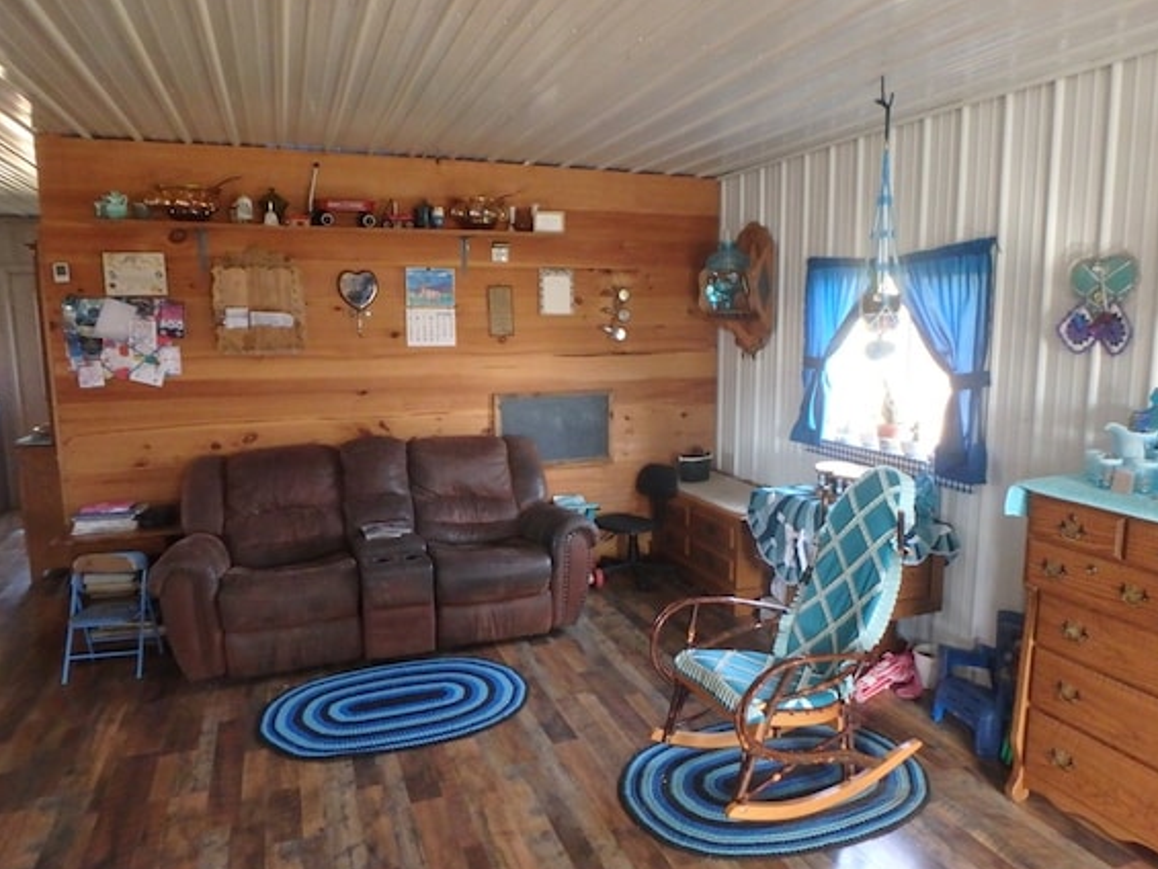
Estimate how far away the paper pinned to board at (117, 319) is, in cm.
417.6
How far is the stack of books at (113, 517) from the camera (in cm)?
408.6
